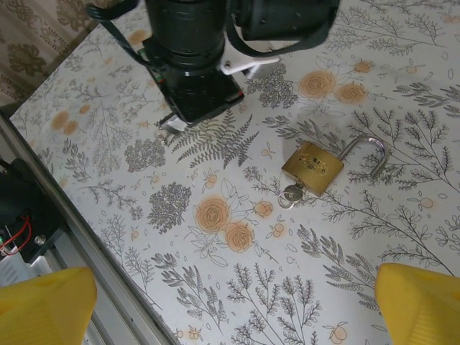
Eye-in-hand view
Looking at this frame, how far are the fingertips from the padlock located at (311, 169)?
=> 19.8 cm
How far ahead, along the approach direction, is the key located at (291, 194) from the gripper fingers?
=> 17.3 cm
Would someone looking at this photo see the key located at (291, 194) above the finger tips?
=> yep
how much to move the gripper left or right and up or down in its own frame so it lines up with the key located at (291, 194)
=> right 5.9 cm, down 6.6 cm
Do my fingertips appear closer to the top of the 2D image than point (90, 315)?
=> yep
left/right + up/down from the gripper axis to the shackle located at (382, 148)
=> right 14.8 cm, down 2.3 cm
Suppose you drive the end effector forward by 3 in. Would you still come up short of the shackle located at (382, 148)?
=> yep
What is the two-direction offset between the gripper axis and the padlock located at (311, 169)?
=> right 7.7 cm, down 4.1 cm
